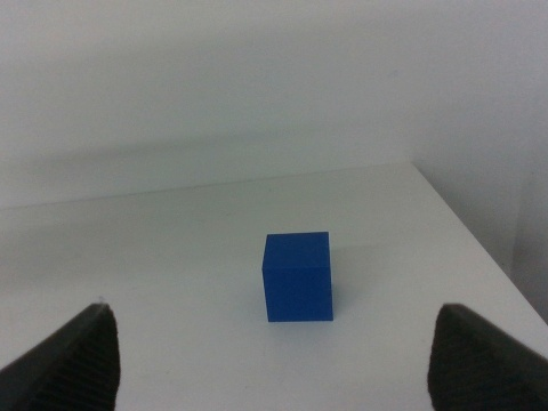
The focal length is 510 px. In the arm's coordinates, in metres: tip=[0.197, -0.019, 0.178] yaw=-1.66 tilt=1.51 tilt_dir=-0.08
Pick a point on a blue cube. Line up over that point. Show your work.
Blue cube: pixel (297, 277)
Spot straight below the gripper: below the image
Offset right in the image ~ 0.015 m
Offset up in the image ~ 0.223 m
Image right, in the arm's axes = (cos(yaw), sin(yaw)) = (cos(-1.66), sin(-1.66)) = (-0.089, -0.996)
Image up, in the arm's axes = (-sin(yaw), cos(yaw)) = (0.996, -0.089)
Move = offset right * image right + offset up * image up = 0.015 * (-0.089, -0.996) + 0.223 * (0.996, -0.089) = (0.221, -0.035) m
Goal = tip + move = (0.197, -0.019) + (0.221, -0.035) = (0.418, -0.054) m
Length of the move = sqrt(0.221**2 + (-0.035)**2) = 0.224 m
Already lined up (within 0.02 m)? 0.224 >= 0.02, so no
